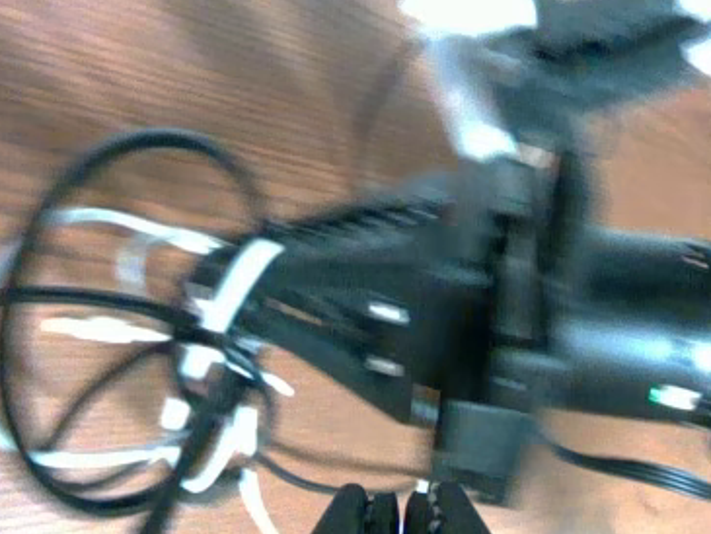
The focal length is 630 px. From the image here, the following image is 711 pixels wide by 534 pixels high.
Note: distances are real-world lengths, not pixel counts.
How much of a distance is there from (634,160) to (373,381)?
70.1 cm

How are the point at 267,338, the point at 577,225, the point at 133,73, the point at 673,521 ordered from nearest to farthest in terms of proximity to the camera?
the point at 577,225, the point at 267,338, the point at 133,73, the point at 673,521

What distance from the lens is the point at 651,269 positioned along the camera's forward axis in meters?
0.17

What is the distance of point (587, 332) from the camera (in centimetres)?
16.8

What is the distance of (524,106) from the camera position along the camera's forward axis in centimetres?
16.3

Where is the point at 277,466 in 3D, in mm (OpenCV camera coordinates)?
(-44, 113, 355)

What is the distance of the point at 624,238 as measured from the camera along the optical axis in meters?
0.18

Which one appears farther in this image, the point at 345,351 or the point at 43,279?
the point at 43,279

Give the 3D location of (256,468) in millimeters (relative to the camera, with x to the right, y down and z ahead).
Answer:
(-54, 111, 347)

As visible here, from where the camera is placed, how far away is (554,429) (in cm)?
54.5

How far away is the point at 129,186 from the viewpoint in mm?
333

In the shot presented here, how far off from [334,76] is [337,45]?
0.03 m

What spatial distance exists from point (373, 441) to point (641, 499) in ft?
1.28

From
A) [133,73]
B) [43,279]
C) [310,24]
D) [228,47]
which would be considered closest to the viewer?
[43,279]

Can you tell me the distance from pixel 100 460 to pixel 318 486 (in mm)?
128

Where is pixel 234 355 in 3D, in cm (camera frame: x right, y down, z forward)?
(-3.9, 2.9, 20.7)

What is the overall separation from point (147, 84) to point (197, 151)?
4.2 cm

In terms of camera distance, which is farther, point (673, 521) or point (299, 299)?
point (673, 521)

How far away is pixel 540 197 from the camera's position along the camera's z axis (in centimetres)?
17.3

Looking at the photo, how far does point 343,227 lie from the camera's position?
17.8 centimetres

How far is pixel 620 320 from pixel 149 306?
0.769 ft

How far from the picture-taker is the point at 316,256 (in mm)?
170

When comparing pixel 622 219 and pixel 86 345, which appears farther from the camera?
pixel 622 219
